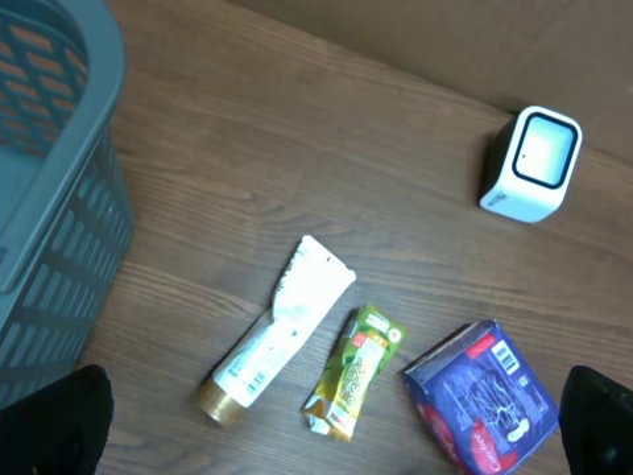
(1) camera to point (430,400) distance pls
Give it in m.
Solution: 0.435
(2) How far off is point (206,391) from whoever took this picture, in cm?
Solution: 41.4
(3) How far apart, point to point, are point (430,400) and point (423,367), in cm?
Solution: 3.8
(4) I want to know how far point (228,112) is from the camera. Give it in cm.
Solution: 54.0
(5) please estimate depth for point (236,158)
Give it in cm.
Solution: 52.5
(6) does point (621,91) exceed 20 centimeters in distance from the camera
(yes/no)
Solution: Yes.
